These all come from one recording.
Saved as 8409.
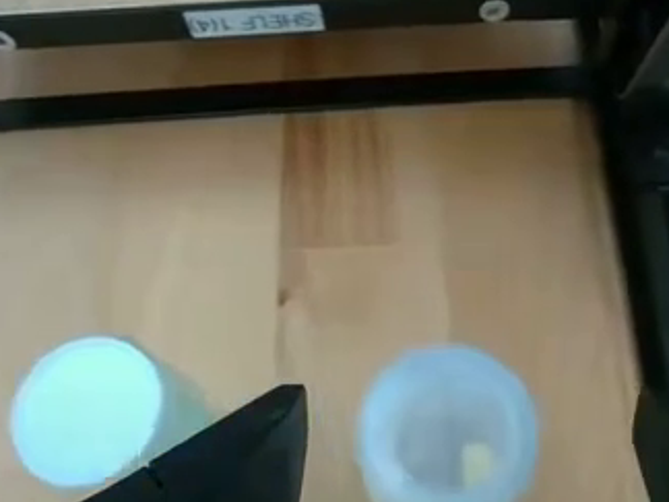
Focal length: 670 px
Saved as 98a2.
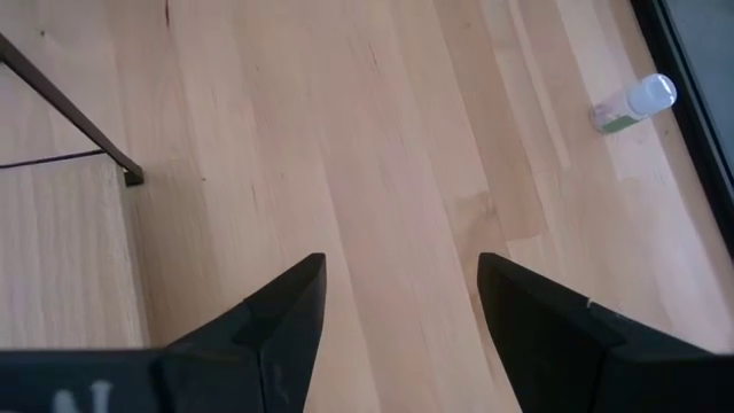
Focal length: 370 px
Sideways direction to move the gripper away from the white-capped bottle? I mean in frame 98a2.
left
